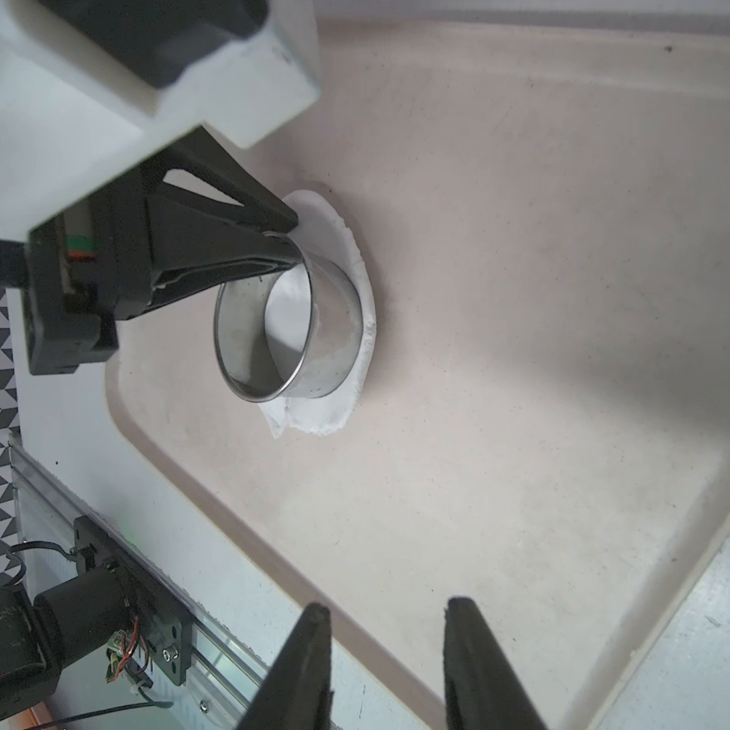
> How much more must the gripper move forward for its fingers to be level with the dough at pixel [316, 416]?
11.2 cm
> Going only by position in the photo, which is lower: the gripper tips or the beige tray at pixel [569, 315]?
the gripper tips
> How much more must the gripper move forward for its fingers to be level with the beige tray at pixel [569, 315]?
7.7 cm
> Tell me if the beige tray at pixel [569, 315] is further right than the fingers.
yes
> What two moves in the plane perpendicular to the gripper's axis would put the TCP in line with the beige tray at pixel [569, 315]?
right by 7.2 cm, up by 4.1 cm
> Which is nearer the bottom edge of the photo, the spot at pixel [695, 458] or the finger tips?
the finger tips
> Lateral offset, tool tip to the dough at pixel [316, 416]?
left by 2.2 cm
